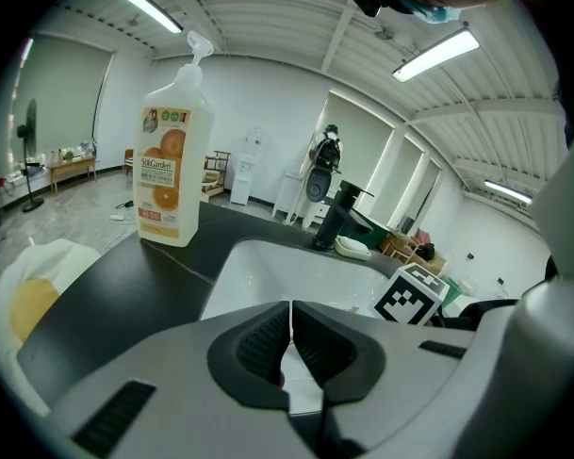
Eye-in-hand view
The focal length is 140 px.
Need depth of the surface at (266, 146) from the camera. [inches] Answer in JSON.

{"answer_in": 104.4}

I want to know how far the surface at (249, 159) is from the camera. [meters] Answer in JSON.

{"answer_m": 2.317}

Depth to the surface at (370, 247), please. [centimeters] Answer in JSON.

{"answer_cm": 303.3}

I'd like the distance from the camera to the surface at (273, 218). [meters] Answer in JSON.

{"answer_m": 2.639}

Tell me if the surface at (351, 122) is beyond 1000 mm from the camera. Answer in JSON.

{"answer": true}

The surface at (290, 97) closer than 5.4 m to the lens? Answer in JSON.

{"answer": true}

